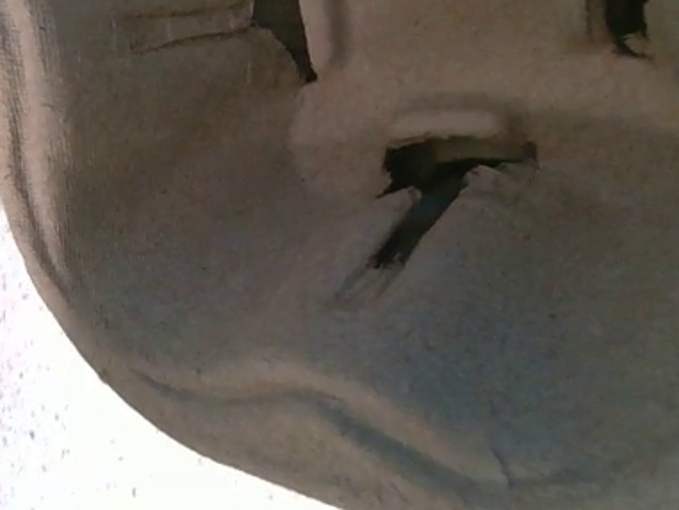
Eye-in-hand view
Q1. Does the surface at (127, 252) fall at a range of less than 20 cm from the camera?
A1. yes

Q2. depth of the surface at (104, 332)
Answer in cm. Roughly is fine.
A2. 9 cm from the camera.

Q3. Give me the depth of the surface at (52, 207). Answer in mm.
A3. Approximately 84 mm.

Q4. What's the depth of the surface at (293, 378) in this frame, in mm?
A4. 78 mm.

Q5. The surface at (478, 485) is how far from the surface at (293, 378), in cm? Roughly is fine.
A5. I get 2 cm.

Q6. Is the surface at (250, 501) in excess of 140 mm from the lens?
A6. yes

